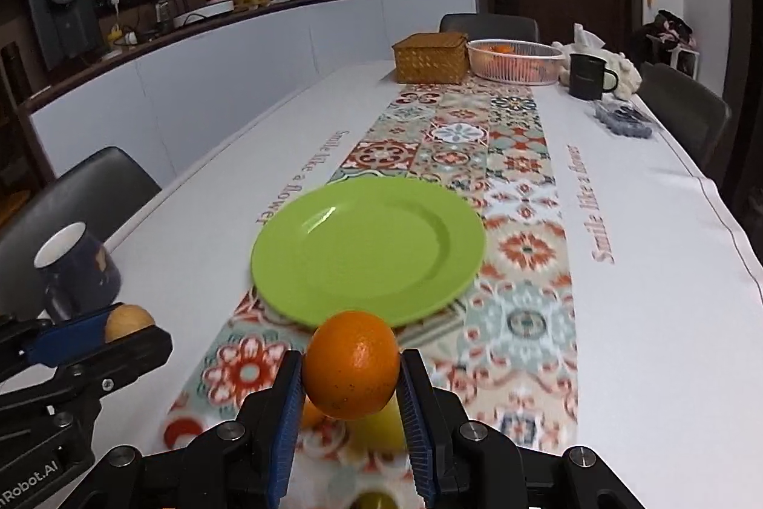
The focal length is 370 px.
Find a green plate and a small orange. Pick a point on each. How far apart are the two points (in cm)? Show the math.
Green plate: at (394, 249), depth ≈ 35.8 cm
Small orange: at (350, 369), depth ≈ 9.9 cm
Difference in the image plane ≈ 5.8 cm
Depth difference = 35.8 - 9.9 = 25.9 cm
Distance = √(difference in the image plane² + depth difference²) = √(5.8² + 25.9²) = 26.5 cm
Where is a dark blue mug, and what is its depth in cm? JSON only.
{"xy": [74, 265], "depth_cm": 31.6}
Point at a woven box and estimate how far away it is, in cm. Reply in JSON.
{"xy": [428, 58], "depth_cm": 76.4}
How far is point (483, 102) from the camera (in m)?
0.665
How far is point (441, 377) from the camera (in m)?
0.252
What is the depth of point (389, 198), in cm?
41.2
